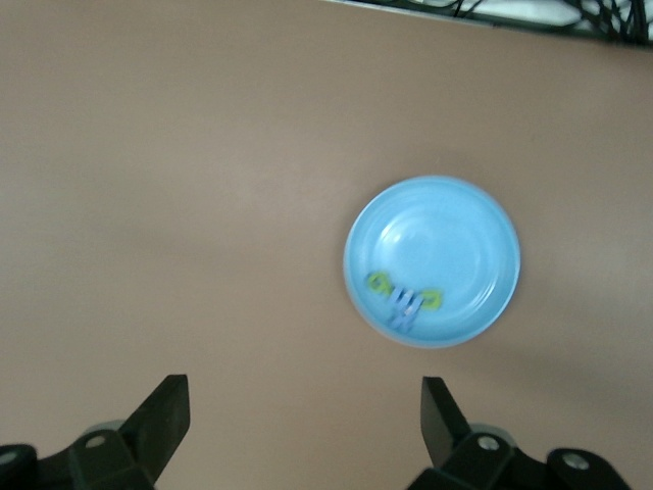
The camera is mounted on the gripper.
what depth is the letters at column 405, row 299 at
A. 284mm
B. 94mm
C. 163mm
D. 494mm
D
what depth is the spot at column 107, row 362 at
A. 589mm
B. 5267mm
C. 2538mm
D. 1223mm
A
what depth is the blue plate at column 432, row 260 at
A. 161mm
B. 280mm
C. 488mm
C
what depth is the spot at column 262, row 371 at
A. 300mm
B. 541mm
B
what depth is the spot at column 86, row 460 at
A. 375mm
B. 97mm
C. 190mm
B
